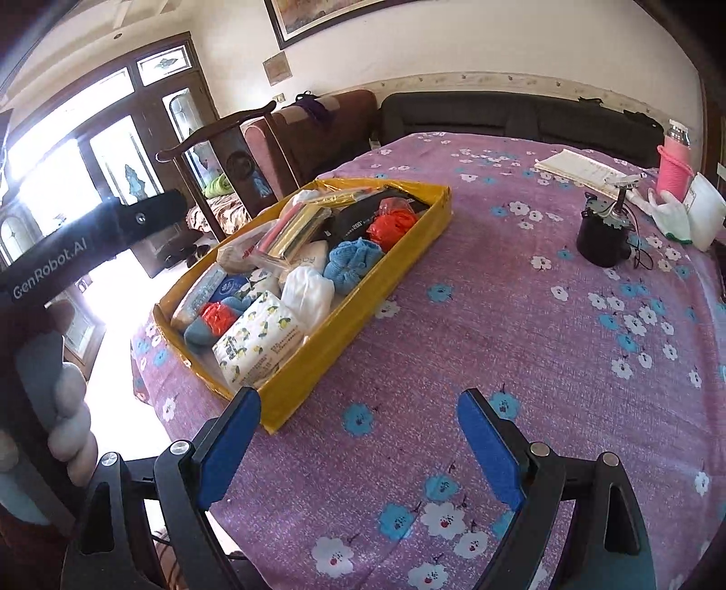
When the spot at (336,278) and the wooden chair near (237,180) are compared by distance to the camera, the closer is the spot at (336,278).
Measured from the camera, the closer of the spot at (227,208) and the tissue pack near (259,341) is the tissue pack near (259,341).
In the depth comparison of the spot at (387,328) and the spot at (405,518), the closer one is the spot at (405,518).
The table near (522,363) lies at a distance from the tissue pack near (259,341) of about 7.6 in.
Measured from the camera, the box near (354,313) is 8.0 in away.
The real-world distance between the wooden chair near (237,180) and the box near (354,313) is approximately 33.3 in.
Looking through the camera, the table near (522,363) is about 6.7 in away.
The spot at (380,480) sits 5.6 in from the camera.
